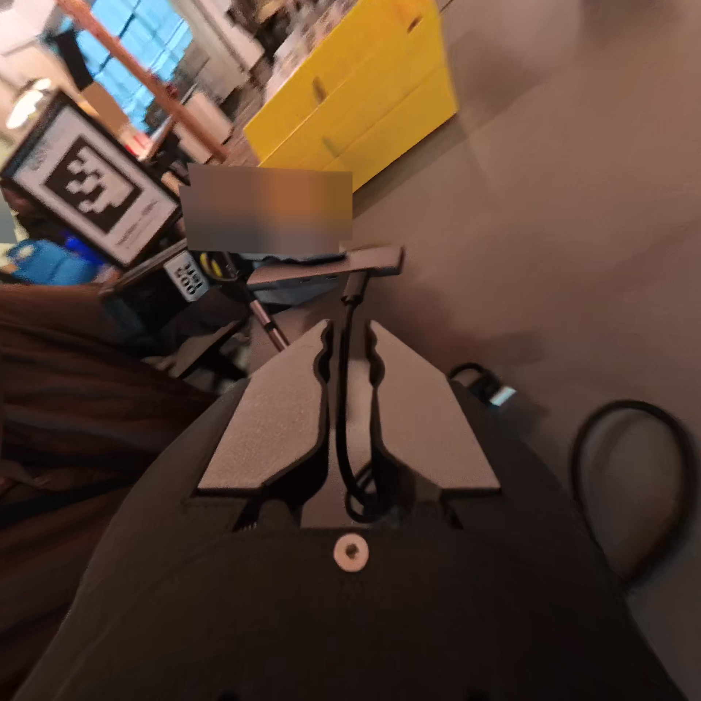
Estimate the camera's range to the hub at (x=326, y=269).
It's 7.2 inches away.

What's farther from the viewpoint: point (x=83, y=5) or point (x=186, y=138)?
That would be point (x=186, y=138).

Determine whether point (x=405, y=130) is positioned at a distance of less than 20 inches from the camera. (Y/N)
Y.

